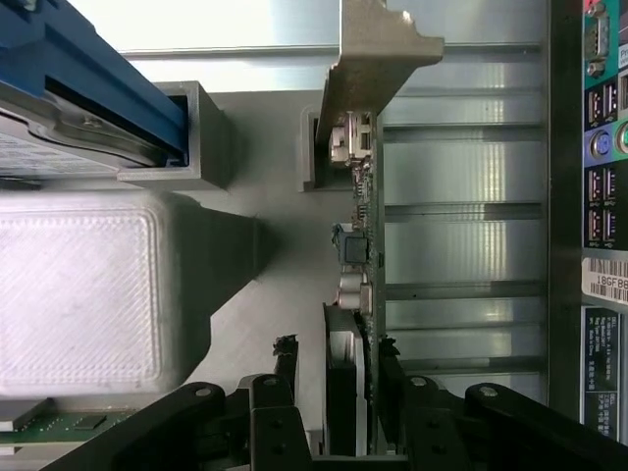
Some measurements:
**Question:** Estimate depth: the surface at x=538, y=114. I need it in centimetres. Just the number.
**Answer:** 19.0

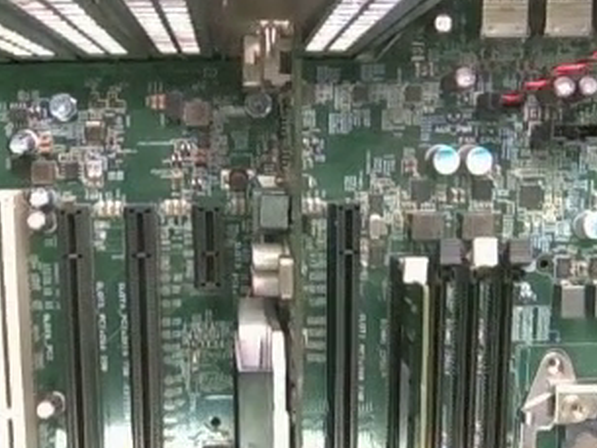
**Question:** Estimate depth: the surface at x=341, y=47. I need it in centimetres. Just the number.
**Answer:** 21.7

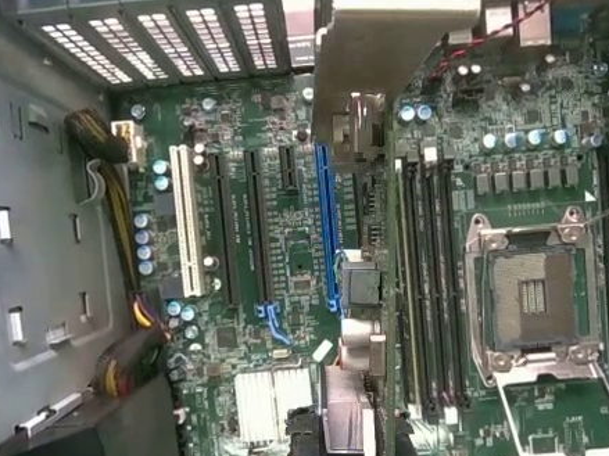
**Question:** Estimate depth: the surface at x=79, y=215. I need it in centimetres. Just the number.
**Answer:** 27.3

